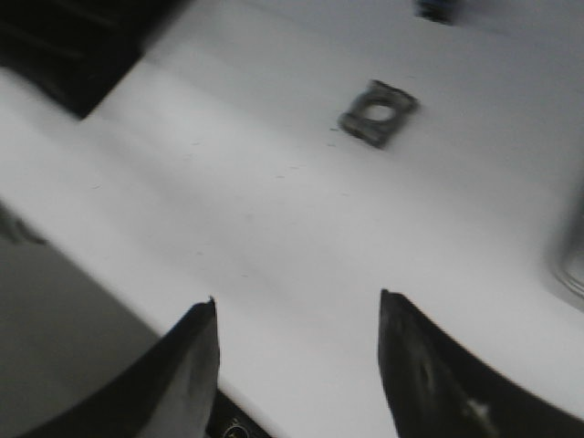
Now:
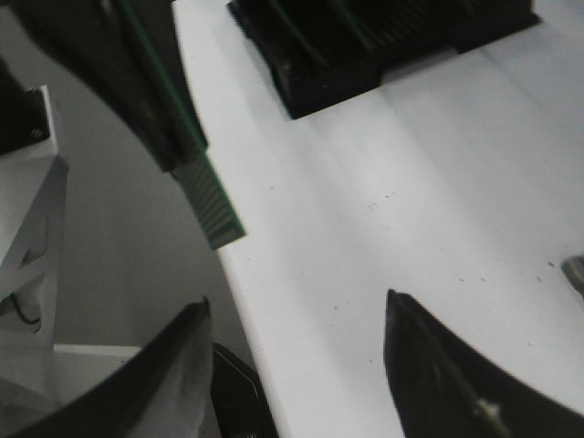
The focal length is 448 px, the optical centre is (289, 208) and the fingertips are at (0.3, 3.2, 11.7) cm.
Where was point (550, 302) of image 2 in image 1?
[345, 157]
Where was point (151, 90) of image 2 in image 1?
out of view
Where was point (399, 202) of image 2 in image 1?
[208, 143]
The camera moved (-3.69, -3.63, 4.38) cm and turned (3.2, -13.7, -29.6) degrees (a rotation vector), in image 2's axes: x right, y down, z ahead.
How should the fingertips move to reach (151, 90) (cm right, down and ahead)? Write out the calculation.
In image 1: out of view, so can't triangulate
Depth by eye ≈ 14.8 cm
Right of the camera = (x − centre x) × depth ÷ focal length = (151 − 289) × 14.8 ÷ 448 = -4.6 cm
Down from the camera = (y − centre y) × depth ÷ focal length = (90 − 208) × 14.8 ÷ 448 = -3.9 cm
From the fingertips = (right, down, depth) − fingertips = (-4.6, -3.9, 14.8) − (0.3, 3.2, 11.7) = (-4.9, -7.1, 3.1) cm
Would the fingertips close on that exact spot? no
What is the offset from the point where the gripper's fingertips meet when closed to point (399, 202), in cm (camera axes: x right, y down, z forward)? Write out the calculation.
In image 1: (208, 143)
Lens distortion: small
Corrected for the turn = (208, 143) rotated by (-3.2, 13.7, 29.6) degrees = (347, 164)
Parallax in x = 347 − 399 = -52 px
Pixels from centre = 347 − 289 = 58 px
Depth = (focal length × move right − pixels from centre × move ahead) ÷ parallax = (448 × (-3.69) − 58 × 4.38) ÷ (-52) = (-1653.12 − 254.04) ÷ (-52) = -1907.16 ÷ (-52) = 36.7 cm
Right of the camera = (x − centre x) × depth ÷ focal length = (399 − 289) × 36.7 ÷ 448 = 9.0 cm
Down from the camera = (y − centre y) × depth ÷ focal length = (202 − 208) × 36.7 ÷ 448 = -0.5 cm
From the fingertips = (right, down, depth) − fingertips = (9.0, -0.5, 36.7) − (0.3, 3.2, 11.7) = (8.7, -3.7, 25.0) cm
Would the fingertips close on that exact spot? no
